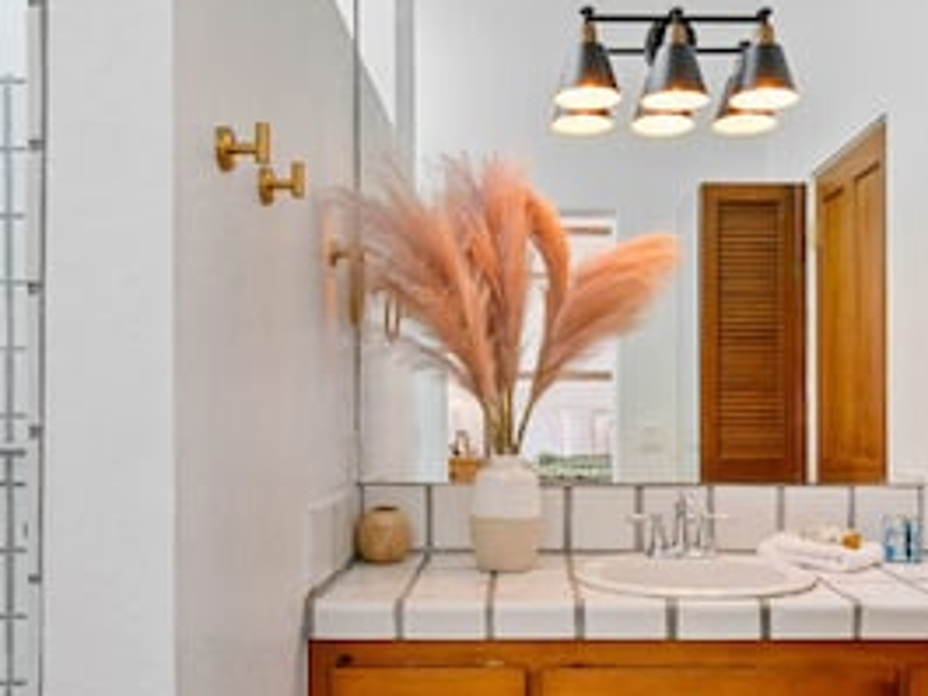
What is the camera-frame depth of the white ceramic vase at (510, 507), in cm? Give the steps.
Edge pixels: (507, 454), (506, 573)
Real size across the view ≈ 25.0 cm
Apparent size = √((507 - 506)² + (573 - 454)²) = 119 px
Focal length ≈ 1140 px
Depth = focal length · real size / apparent size = 1140 · 25.0 / 119 = 239.5 cm
